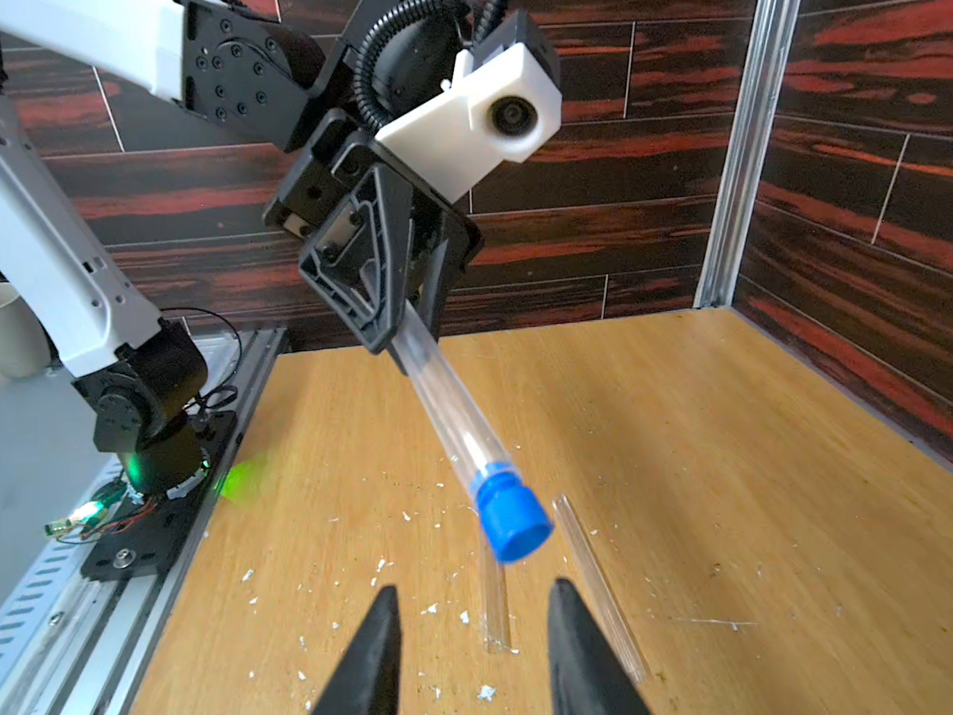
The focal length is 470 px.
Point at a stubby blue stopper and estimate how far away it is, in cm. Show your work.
Location: (518, 527)
Opposite edges: (482, 523), (535, 497)
Apparent size = √((535 - 482)² + (523 - 497)²) = 59 px
True size ≈ 1.5 cm
Distance from the camera = focal length × true size / apparent size = 470 × 1.5 / 59 = 11.9 cm
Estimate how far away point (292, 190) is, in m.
0.222
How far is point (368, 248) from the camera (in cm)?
21.9
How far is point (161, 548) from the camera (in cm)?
40.5
